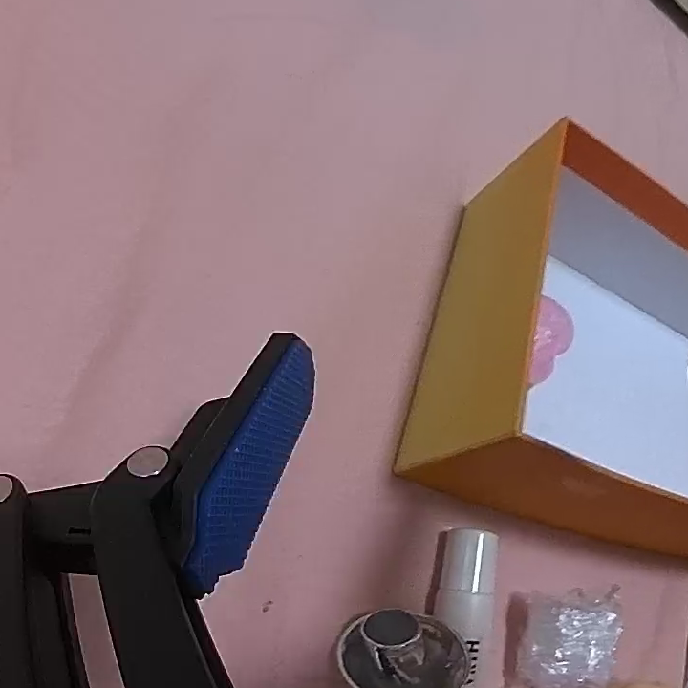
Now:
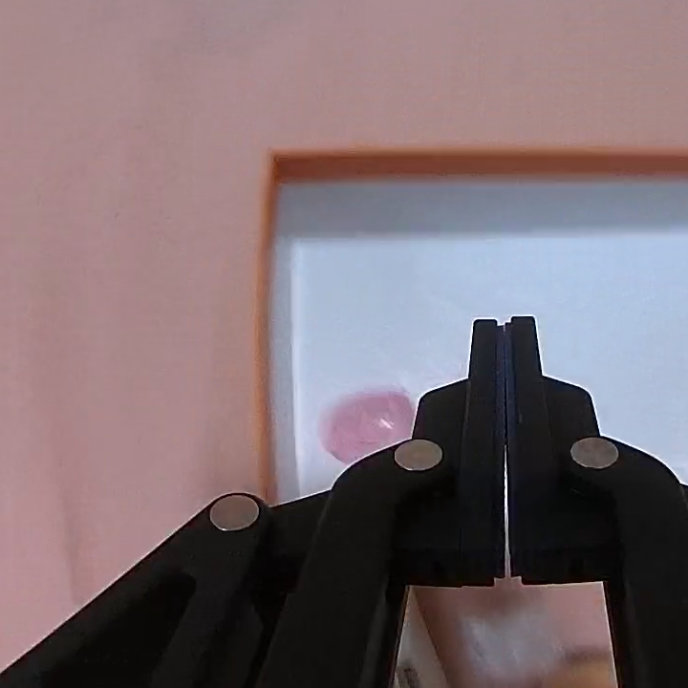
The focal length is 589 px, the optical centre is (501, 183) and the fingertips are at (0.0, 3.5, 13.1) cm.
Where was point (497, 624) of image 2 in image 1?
[591, 613]
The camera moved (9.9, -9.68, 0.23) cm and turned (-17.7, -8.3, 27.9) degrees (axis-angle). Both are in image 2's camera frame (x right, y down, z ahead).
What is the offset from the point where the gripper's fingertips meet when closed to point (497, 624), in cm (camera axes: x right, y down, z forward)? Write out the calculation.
Same point in image 1: (591, 613)
Lens distortion: too large to triangulate
Depth: about 16.4 cm
Right of the camera: about -0.1 cm
Down from the camera: about 15.4 cm
From the fingertips = (right, down, depth) - fingertips = (-0.1, 15.4, 16.4) - (0.0, 3.5, 13.1) = (-0.1, 11.9, 3.3) cm
If I closed now, would that point be between the fingertips? no
